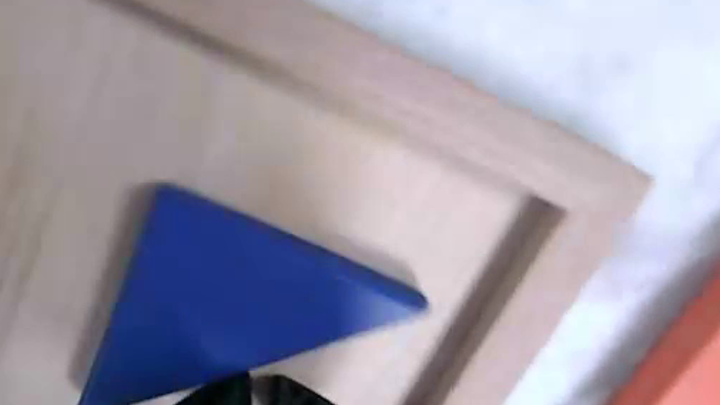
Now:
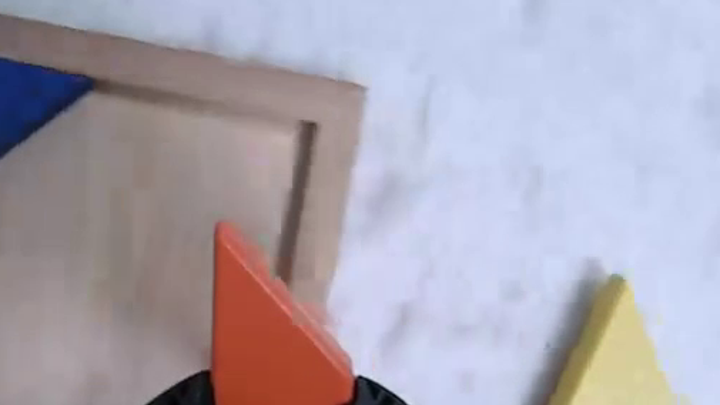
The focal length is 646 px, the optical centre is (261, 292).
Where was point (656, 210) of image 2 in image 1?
out of view
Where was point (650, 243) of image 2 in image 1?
out of view
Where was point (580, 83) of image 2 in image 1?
out of view
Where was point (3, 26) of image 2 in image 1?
out of view
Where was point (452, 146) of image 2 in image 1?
[696, 215]
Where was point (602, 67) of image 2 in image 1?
out of view
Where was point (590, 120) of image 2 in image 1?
out of view
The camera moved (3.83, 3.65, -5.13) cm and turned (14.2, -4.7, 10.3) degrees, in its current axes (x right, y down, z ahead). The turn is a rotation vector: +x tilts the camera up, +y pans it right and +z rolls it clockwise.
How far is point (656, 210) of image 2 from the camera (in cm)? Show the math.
In image 1: out of view, so can't triangulate
Estimated depth ≈ 16.1 cm
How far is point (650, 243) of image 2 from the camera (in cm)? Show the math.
In image 1: out of view, so can't triangulate
Estimated depth ≈ 16.3 cm
